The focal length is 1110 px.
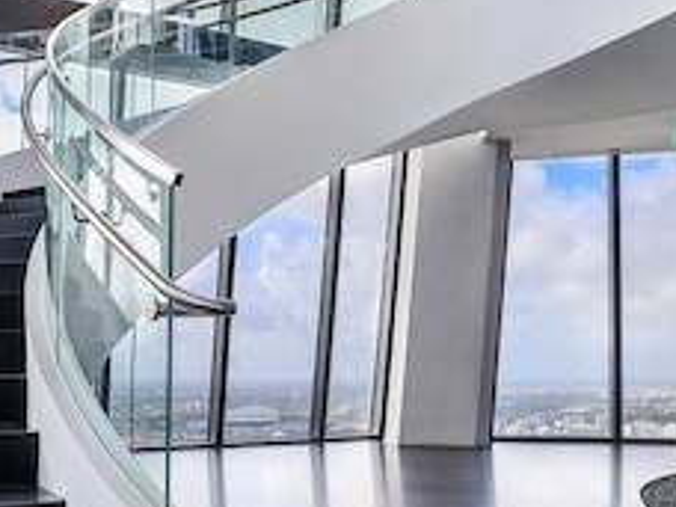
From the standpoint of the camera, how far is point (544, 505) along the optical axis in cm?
761

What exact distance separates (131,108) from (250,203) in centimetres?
126

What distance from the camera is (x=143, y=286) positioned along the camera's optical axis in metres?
3.63

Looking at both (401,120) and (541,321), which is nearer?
(401,120)

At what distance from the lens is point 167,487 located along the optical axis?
3.54m

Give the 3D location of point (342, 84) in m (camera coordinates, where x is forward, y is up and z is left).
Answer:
(8.49, 1.27, -0.01)

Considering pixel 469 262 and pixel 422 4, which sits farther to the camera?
pixel 469 262

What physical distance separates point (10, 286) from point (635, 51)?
5.07 metres

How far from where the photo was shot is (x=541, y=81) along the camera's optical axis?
28.6ft

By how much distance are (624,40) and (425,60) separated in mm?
1431

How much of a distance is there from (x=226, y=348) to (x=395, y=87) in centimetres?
426

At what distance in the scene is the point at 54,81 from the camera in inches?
195

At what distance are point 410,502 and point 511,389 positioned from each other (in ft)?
18.7

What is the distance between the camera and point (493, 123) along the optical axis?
10388 millimetres

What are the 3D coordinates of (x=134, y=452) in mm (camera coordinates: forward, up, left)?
(3662, -665, 680)

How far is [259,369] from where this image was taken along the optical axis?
1200 centimetres

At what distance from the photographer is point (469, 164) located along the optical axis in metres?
12.0

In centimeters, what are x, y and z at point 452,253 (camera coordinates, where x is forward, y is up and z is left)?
(1209, 0, -116)

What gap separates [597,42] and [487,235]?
421cm

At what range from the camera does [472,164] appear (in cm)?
1203
